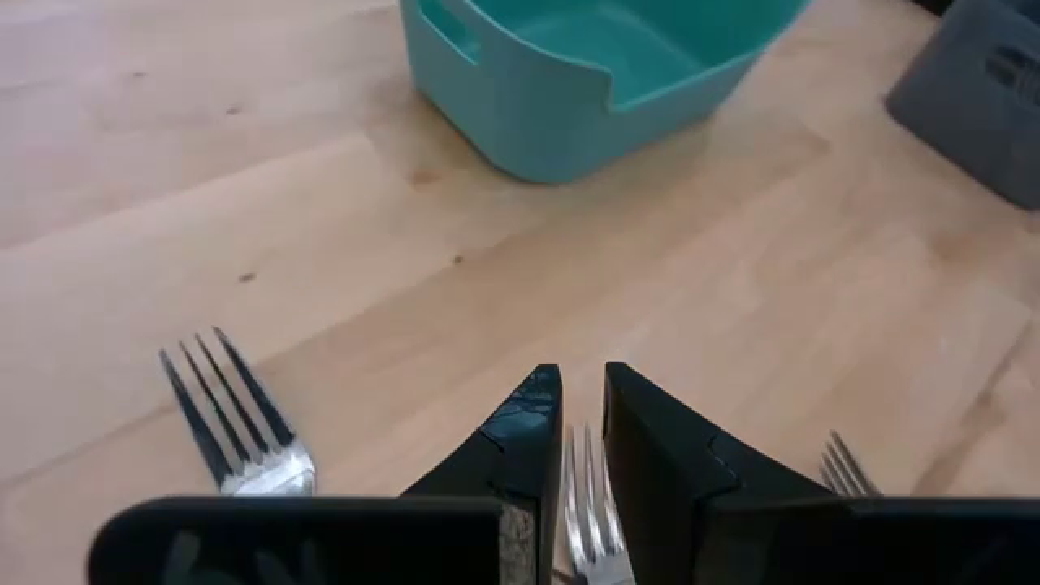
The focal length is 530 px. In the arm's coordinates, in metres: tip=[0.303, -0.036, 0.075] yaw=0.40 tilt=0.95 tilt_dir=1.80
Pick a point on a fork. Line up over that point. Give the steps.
Fork: pixel (589, 504)
Where the gripper would land: (496, 486)
Gap right in the image ≈ 0.032 m
Gap up in the image ≈ -0.005 m
Image right, in the arm's axes = (cos(yaw), sin(yaw)) = (cos(0.40), sin(0.40)) = (0.921, 0.389)
Image up, in the arm's axes = (-sin(yaw), cos(yaw)) = (-0.389, 0.921)
Move = gap right × image right + gap up × image up = 0.032 × (0.921, 0.389) + (-0.005) × (-0.389, 0.921) = (0.031, 0.008) m
Target = tip + move = (0.303, -0.036) + (0.031, 0.008) = (0.334, -0.028) m
Length of the move = √(0.031² + 0.008²) = 0.032 m
Lined up to begin with (within 0.02 m)? 0.032 ≥ 0.02, so no
